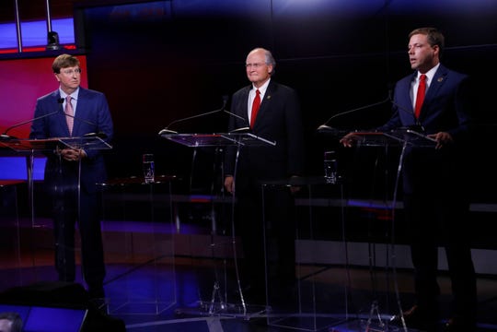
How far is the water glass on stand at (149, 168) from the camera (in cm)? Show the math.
Endpoints: (148, 153), (149, 183)
True size ≈ 19.6 cm
Apparent size = √((149 - 148)² + (183 - 153)²) = 30 px
Focal length ≈ 720 px
Depth = focal length · true size / apparent size = 720 · 19.6 / 30 = 470.4 cm
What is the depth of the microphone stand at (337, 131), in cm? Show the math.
Endpoints: (316, 128), (391, 99)
True size ≈ 40.2 cm
Apparent size = √((391 - 316)² + (128 - 99)²) = 80 px
Depth = focal length · true size / apparent size = 720 · 40.2 / 80 = 361.8 cm
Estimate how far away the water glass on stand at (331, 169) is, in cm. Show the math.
Endpoints: (329, 150), (331, 183)
True size ≈ 19.6 cm
Apparent size = √((331 - 329)² + (183 - 150)²) = 33 px
Depth = focal length · true size / apparent size = 720 · 19.6 / 33 = 427.6 cm
